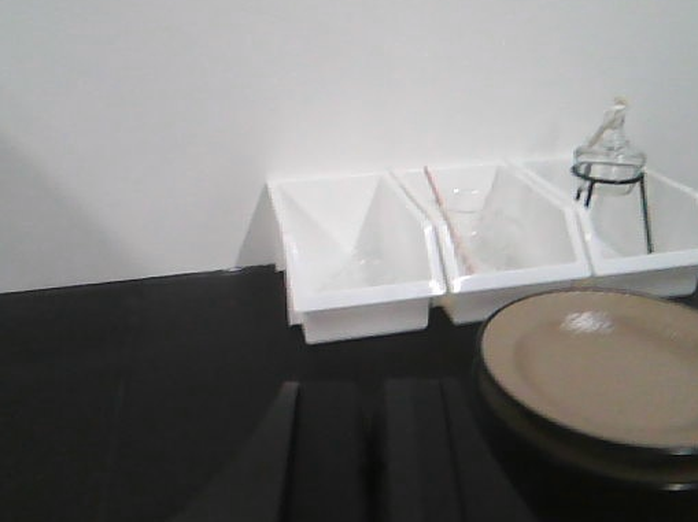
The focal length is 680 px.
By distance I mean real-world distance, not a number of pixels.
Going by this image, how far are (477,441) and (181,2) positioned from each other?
0.73 meters

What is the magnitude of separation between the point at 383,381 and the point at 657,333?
0.807ft

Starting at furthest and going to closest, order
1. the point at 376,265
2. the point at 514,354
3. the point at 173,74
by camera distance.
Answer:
the point at 376,265
the point at 173,74
the point at 514,354

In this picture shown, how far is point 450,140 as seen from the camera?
0.86m

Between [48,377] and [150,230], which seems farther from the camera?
[150,230]

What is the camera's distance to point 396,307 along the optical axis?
68.8cm

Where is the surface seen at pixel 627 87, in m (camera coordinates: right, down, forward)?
(0.362, -0.227, 0.878)

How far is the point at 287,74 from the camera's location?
78.5 cm

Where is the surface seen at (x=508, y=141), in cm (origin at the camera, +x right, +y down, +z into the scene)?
(20.6, -15.5, 87.7)

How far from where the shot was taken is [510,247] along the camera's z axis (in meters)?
0.83

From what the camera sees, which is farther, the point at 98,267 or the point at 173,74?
the point at 98,267

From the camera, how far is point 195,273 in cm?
85.7

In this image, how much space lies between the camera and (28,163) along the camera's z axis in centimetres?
77.0

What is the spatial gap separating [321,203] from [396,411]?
749 millimetres

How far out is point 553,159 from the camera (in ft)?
2.93

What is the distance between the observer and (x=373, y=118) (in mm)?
828

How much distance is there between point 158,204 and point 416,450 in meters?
0.76

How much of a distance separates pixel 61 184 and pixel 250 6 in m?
0.29

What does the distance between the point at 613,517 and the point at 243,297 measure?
461 millimetres

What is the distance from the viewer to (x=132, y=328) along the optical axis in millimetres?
739

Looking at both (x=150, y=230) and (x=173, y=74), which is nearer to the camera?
(x=173, y=74)

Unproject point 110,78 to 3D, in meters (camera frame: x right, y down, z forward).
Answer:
(-0.260, -0.199, 0.751)

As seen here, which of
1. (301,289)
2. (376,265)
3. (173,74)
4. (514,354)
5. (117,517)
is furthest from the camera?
(376,265)
